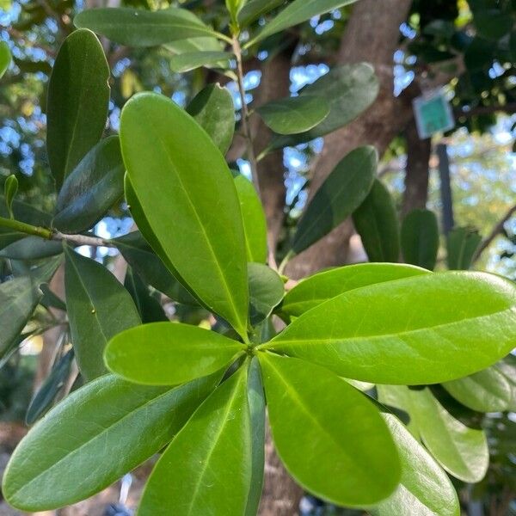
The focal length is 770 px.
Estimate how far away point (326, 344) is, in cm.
80.3
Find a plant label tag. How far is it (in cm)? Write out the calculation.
Position in the image: (433, 114)
Opposite edges: (430, 137), (435, 90)
Size in pixels = √((435 − 430)² + (137 − 90)²) = 47 px
Physical size ≈ 9.0 cm
Depth = focal length × physical size / size in pixels = 770 × 9.0 / 47 = 147.4 cm
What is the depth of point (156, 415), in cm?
82.6
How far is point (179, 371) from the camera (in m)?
0.783
